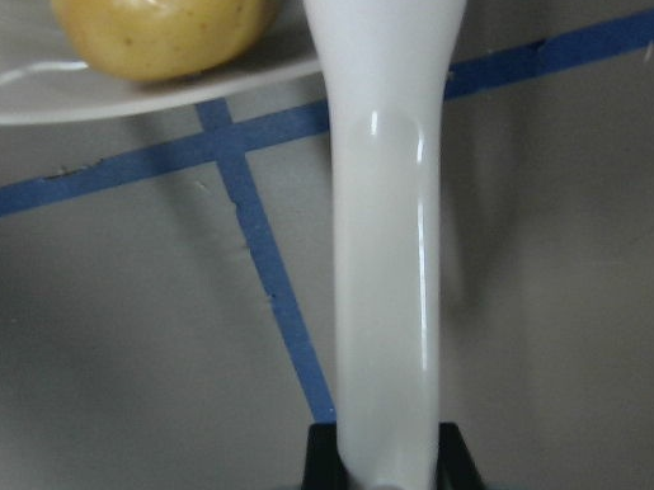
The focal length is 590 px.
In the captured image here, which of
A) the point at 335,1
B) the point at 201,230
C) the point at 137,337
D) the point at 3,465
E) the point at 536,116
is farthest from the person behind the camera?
the point at 3,465

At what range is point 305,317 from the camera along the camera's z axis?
0.703 feet

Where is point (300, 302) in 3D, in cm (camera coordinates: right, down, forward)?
(-1.0, 2.1, 21.2)

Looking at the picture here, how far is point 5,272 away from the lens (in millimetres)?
214

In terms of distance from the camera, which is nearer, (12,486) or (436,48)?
(436,48)

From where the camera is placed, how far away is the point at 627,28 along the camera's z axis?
0.163 meters

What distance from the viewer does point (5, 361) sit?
0.233 metres

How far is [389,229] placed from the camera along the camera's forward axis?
12.2cm

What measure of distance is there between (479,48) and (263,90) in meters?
0.064

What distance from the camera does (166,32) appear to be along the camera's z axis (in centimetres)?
14.1

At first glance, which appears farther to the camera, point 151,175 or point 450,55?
point 151,175

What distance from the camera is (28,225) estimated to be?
8.08 inches

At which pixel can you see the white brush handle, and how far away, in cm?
[387, 260], 12.3 cm

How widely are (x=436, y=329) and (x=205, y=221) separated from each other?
0.100 m

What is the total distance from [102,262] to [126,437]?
0.274ft

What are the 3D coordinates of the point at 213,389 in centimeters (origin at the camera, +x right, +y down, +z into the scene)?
(-4.4, 5.7, 23.2)

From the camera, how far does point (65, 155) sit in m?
0.193

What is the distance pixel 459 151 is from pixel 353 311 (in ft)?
0.260
